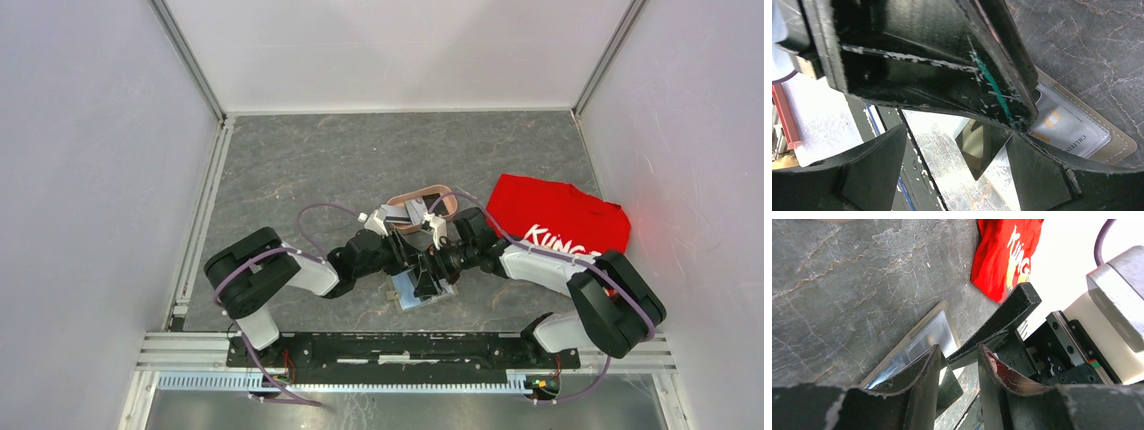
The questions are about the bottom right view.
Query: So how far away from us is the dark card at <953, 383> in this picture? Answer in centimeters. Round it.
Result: roughly 19 centimetres
